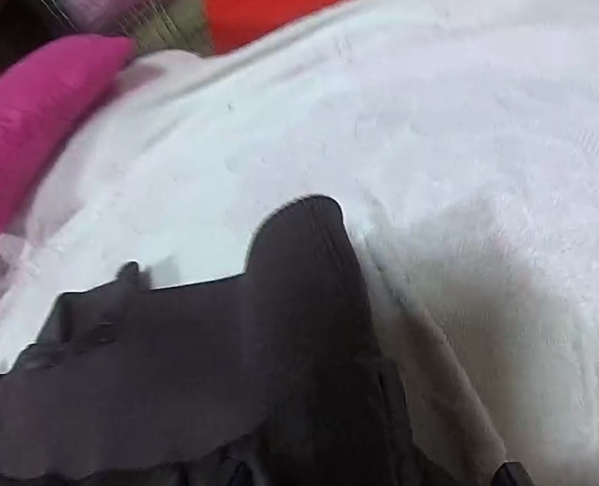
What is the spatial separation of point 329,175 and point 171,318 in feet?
0.405

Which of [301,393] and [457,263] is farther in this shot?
[457,263]

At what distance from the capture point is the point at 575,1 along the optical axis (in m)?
0.298

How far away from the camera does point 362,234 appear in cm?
23.4

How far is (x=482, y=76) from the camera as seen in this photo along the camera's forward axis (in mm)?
273

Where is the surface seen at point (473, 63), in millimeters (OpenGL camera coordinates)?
(111, 127, -286)

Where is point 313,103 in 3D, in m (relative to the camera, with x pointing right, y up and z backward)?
(0.008, 0.111, -0.357)

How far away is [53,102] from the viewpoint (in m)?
0.466

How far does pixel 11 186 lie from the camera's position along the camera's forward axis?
1.651 ft

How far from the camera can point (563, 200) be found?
0.183m

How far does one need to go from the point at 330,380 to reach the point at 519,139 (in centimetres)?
16.8

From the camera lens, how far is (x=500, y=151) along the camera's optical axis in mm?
223

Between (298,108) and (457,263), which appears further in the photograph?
(298,108)

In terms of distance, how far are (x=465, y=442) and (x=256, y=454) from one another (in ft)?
0.241

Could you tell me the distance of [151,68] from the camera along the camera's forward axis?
1.930ft

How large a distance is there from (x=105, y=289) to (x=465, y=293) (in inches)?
9.95

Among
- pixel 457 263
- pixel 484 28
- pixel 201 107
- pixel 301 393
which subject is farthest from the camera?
pixel 201 107

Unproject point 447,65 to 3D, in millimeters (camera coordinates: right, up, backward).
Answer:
(98, 129, -300)

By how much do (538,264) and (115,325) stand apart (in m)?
0.232

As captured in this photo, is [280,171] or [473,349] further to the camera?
[280,171]

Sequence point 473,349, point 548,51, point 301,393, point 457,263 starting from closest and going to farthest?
point 301,393, point 473,349, point 457,263, point 548,51

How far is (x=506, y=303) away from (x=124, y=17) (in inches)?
38.13

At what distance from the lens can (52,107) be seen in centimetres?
46.8
